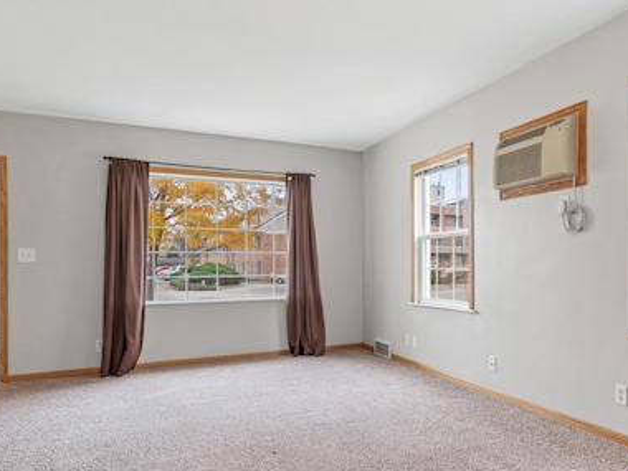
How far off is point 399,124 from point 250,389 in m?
2.92

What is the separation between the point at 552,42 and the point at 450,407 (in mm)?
2601

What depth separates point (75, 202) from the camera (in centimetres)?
529

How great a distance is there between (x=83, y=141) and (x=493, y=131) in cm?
385

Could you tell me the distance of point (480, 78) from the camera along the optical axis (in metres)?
3.88

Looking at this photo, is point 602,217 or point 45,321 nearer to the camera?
point 602,217

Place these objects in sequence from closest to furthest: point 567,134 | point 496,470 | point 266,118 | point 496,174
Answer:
point 496,470 < point 567,134 < point 496,174 < point 266,118

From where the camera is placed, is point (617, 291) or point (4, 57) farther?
point (4, 57)

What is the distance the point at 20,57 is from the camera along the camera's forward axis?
12.7 ft

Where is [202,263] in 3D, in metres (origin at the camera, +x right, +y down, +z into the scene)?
(-1.17, 0.32, 5.76)

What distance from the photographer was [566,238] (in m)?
3.13

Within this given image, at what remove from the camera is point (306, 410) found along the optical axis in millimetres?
3681

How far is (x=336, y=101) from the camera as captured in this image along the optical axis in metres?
4.51

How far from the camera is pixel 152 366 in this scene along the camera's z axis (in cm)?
539

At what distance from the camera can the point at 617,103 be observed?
2.81m

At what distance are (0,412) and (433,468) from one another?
3220mm

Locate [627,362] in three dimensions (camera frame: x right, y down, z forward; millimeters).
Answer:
(1785, 724, 2654)

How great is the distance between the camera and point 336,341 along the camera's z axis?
6084mm

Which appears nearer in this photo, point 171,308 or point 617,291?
point 617,291

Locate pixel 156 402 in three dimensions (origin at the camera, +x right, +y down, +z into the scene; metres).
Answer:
(-1.20, 1.30, 4.10)

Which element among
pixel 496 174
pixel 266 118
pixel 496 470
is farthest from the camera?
pixel 266 118

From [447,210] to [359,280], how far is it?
6.08 ft

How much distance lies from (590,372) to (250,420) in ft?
7.39
